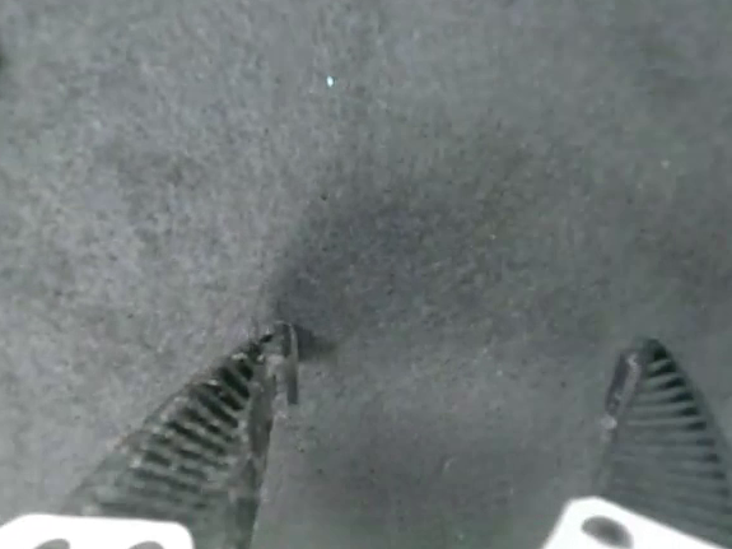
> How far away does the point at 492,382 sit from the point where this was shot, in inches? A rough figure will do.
It's roughly 5 inches from the lens.
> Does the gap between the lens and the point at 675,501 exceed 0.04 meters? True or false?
true
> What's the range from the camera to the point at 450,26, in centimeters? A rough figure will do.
I'd say 10 centimeters.
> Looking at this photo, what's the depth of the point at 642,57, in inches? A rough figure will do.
Roughly 4 inches.
